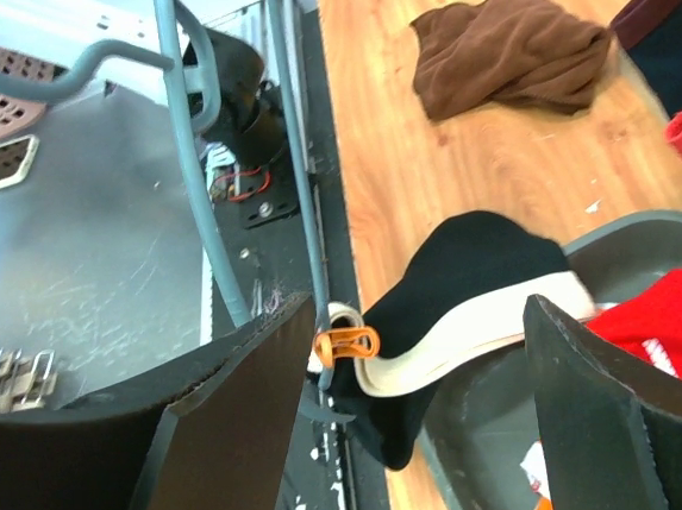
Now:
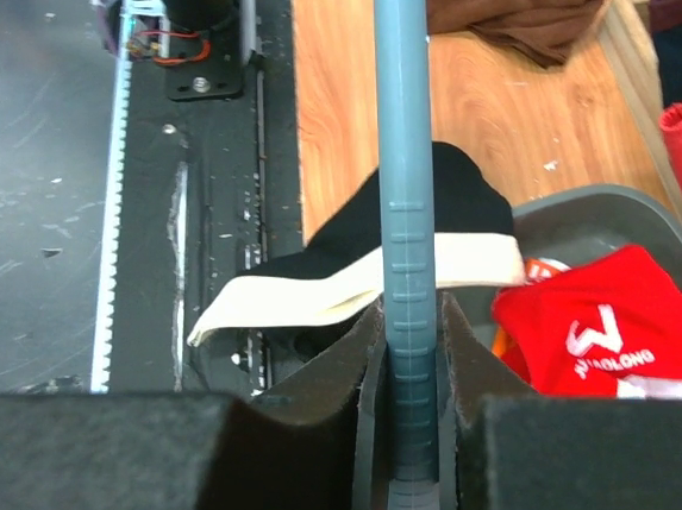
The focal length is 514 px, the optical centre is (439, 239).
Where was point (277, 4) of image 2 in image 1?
[324, 126]
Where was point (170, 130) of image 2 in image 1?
[246, 254]
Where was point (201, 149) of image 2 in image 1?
[271, 265]
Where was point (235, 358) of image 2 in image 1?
[313, 453]
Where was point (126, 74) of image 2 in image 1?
[212, 215]
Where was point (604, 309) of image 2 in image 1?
[650, 343]
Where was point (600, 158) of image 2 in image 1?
[645, 188]
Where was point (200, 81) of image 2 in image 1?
[264, 207]
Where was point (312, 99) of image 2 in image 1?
[359, 199]
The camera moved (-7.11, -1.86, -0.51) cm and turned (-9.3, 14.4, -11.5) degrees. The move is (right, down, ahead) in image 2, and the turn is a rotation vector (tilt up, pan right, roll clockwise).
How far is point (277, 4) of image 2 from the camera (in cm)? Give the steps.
In image 1: (324, 126)
Lens distortion: small
Without the rotation = (324, 126) rotated by (9.3, -14.4, 11.5) degrees = (205, -19)
Shift in x = 205 - 277 = -72 px
Pixels from centre = 205 - 439 = -234 px
Depth = (focal length · move right - pixels from centre · move ahead) / shift = (514 · (-7.11) - (-234) · (-0.51)) / (-72) = (-3654.54 - 119.34) / (-72) = -3773.88 / (-72) = 52.4 cm
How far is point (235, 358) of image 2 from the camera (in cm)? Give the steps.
In image 1: (313, 453)
Lens distortion: small
Without the rotation = (313, 453) rotated by (9.3, -14.4, 11.5) degrees = (139, 334)
Shift in x = 139 - 235 = -96 px
Pixels from centre = 139 - 439 = -300 px
Depth = (focal length · move right - pixels from centre · move ahead) / shift = (514 · (-7.11) - (-300) · (-0.51)) / (-96) = (-3654.54 - 153) / (-96) = -3807.54 / (-96) = 39.7 cm
